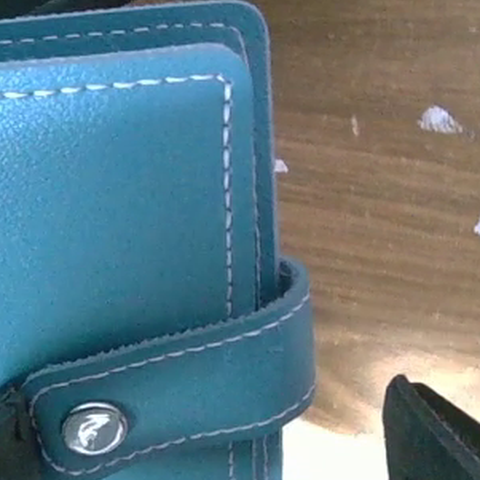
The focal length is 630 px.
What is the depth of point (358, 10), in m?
0.145
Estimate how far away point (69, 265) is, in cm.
8.0
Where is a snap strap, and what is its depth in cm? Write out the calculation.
Position in the image: (219, 383)
Endpoints: (40, 453), (311, 330)
Size in the image = √((311 - 40)² + (453 - 330)²) = 298 px
Physical size ≈ 4.2 cm
Depth = focal length × physical size / size in the image = 630 × 4.2 / 298 = 8.9 cm
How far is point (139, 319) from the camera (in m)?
0.084
